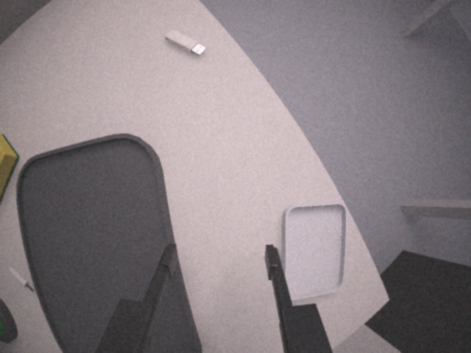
- How much more forward travel do the fingers need to be level with the tray at (315, 248)?
[A] 50 mm
[B] 100 mm
- [A]
- How much more forward travel do the fingers need to be level with the plug at (185, 42)?
[A] 209 mm
[B] 72 mm
[C] 123 mm
- [C]
- How much more forward travel do the fingers need to be level with the tray at (100, 240)?
[A] 52 mm
[B] 83 mm
[C] 33 mm
- [C]
- How much more forward travel do the fingers need to be level with point (75, 221)?
[A] 37 mm
[B] 102 mm
[C] 61 mm
[D] 22 mm
- [A]
- How much more forward travel do the fingers need to be level with point (261, 77)?
[A] 72 mm
[B] 122 mm
- [B]
